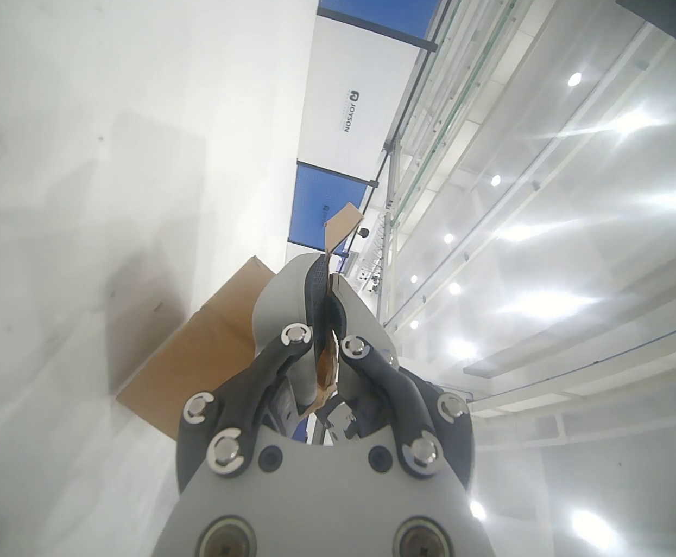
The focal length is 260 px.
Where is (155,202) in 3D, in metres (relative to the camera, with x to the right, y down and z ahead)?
(-0.092, -0.038, 0.125)

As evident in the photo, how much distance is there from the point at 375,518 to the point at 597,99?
474.5 cm

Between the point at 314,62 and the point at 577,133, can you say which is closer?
the point at 314,62

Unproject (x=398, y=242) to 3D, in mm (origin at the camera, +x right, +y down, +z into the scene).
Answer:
(1633, -962, 7028)

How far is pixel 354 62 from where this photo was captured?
222.5cm

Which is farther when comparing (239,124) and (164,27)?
(239,124)

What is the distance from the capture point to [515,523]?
410.4 cm

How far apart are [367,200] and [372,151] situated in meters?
0.714

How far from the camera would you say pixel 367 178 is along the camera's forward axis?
3.089 m

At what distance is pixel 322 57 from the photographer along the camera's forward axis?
88.36 inches

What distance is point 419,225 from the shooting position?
6.482 m

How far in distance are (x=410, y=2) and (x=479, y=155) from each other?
3865 mm

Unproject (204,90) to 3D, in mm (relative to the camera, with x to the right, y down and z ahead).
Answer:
(-74, -105, 137)

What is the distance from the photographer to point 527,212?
420.1 cm

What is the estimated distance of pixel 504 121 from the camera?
4.435 metres

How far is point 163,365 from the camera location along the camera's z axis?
0.420 ft

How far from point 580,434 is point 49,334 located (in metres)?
5.717

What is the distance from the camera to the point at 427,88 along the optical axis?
4.625m

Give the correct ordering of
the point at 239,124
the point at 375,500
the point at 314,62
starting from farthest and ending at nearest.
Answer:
the point at 314,62 → the point at 239,124 → the point at 375,500

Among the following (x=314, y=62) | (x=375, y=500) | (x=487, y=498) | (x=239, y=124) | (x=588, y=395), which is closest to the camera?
(x=375, y=500)

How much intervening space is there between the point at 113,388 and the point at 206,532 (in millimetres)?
126

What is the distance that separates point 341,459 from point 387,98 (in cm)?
296.4

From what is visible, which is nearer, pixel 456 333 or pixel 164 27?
pixel 164 27
